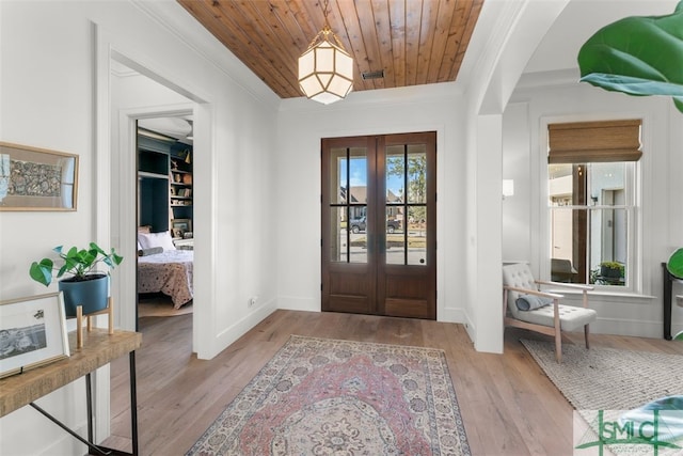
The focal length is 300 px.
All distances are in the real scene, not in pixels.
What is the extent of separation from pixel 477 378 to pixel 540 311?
105 centimetres

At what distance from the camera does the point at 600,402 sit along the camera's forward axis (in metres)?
2.14

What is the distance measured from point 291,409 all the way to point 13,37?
8.27 feet

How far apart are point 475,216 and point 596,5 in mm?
1870

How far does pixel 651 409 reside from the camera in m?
0.60

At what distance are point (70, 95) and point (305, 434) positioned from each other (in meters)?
2.35

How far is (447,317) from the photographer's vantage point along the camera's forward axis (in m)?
3.79

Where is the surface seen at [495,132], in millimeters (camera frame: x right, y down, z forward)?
(1499, -923, 2926)

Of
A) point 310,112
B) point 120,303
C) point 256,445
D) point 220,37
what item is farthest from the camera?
point 310,112

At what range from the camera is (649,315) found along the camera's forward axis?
10.9ft

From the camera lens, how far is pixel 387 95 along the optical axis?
12.6ft

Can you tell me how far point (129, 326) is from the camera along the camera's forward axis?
3.21 m

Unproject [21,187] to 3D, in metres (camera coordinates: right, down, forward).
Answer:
(-1.51, -0.19, 1.43)

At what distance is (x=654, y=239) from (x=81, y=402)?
525 centimetres

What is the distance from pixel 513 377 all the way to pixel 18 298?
3230mm

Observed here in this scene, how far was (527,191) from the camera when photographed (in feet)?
11.8

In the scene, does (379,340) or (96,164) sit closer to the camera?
(96,164)

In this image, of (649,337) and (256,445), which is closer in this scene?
(256,445)

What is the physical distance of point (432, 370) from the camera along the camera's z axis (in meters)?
2.60

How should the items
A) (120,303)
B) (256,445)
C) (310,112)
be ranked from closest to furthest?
(256,445), (120,303), (310,112)

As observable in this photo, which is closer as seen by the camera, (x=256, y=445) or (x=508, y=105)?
(x=256, y=445)

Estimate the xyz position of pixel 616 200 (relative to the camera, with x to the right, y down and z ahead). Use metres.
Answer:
(3.22, -0.32, 3.53)

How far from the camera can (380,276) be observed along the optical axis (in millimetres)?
3998
